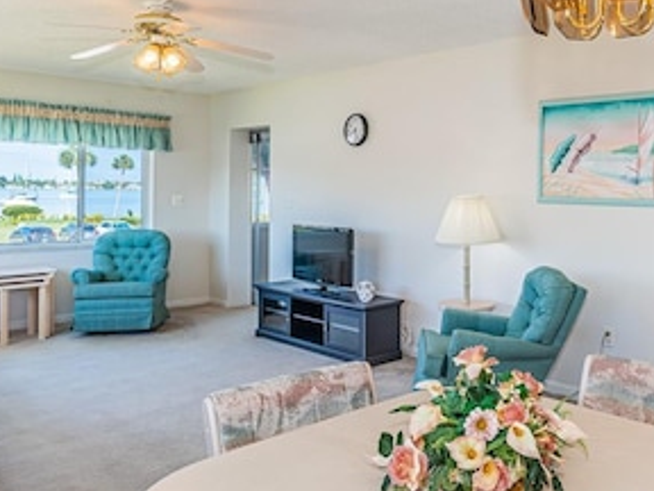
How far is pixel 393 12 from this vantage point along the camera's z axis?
3.95m

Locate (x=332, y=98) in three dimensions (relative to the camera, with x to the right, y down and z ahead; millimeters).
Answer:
(85, -1393, 6076)

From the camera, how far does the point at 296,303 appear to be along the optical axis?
19.0 feet

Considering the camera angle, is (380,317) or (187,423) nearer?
(187,423)

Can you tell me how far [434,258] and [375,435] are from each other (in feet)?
11.6

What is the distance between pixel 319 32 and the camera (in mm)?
4577

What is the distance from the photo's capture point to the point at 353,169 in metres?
5.90

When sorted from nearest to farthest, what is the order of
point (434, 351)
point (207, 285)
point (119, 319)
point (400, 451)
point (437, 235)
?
point (400, 451)
point (434, 351)
point (437, 235)
point (119, 319)
point (207, 285)

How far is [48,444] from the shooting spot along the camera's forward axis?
3.77m

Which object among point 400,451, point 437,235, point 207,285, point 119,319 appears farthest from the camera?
point 207,285

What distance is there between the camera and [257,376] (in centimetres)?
497

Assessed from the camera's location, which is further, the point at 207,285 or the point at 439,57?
the point at 207,285

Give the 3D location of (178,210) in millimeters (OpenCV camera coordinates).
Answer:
(-1651, -427, 7763)

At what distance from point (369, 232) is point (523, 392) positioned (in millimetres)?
4381

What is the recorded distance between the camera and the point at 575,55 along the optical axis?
3993 millimetres

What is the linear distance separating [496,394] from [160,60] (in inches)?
123

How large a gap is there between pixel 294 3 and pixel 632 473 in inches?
128

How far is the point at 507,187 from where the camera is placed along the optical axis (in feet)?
14.8

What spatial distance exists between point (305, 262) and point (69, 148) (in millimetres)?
2927

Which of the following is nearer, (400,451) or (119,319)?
(400,451)

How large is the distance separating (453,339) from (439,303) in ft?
5.08

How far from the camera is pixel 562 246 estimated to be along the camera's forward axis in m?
4.18

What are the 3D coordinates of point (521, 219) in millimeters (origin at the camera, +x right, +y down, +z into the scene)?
(1396, -187, 4433)
